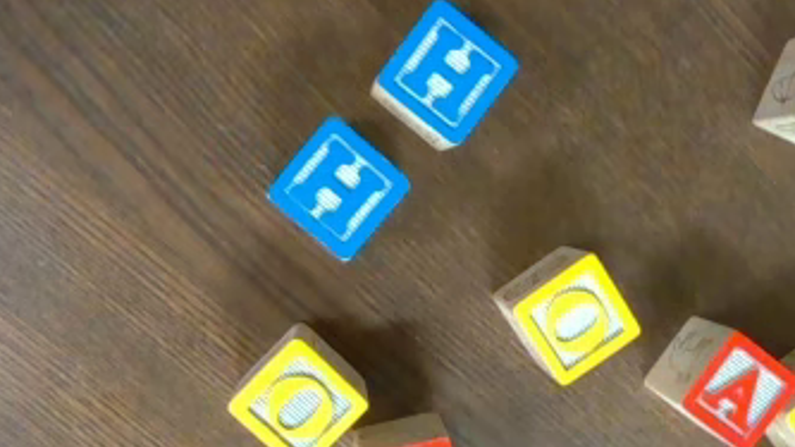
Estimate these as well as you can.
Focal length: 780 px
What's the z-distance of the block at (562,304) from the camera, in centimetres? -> In this image, the depth of the block at (562,304) is roughly 23.4 centimeters.
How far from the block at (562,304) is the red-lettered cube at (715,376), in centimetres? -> The distance separating the red-lettered cube at (715,376) and the block at (562,304) is roughly 5.5 centimeters.
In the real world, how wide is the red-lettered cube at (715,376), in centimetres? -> From the image, the width of the red-lettered cube at (715,376) is estimated at 4.0 centimeters.
